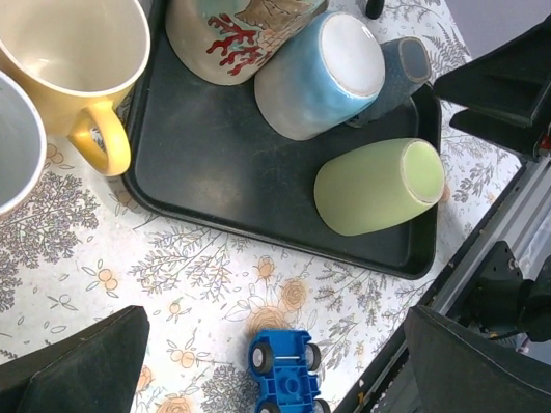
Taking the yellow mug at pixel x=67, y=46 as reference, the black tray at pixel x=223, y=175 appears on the right side in the photo.
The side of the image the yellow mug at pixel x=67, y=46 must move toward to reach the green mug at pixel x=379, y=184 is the right.
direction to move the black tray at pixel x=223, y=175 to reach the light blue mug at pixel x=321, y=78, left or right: right
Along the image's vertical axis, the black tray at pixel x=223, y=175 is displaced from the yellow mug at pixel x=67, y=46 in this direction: down.
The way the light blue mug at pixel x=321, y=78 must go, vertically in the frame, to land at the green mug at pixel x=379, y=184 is down.
